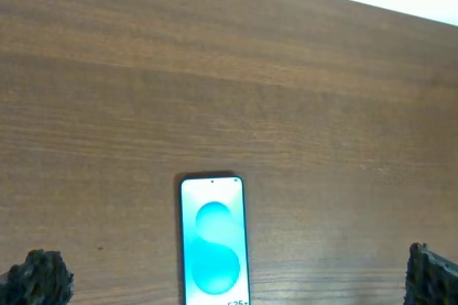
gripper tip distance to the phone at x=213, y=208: 31.8 cm
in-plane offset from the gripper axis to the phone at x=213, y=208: left by 3.0 cm and down by 17.4 cm
